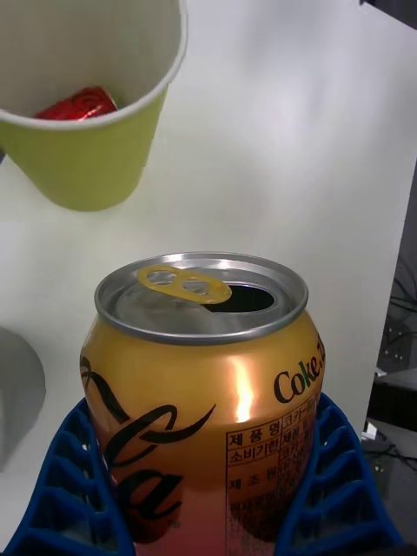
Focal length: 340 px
What distance is there between the spot at pixel (56, 104) and the spot at pixel (167, 162)? (in centimetres) A rough figure will do.
16
Which is nearest the camera out of the spot at pixel (62, 66) and the spot at pixel (167, 162)?
spot at pixel (62, 66)
Distance of the spot at pixel (29, 310) from the lens? (in centimetres) A rough figure will do.
43
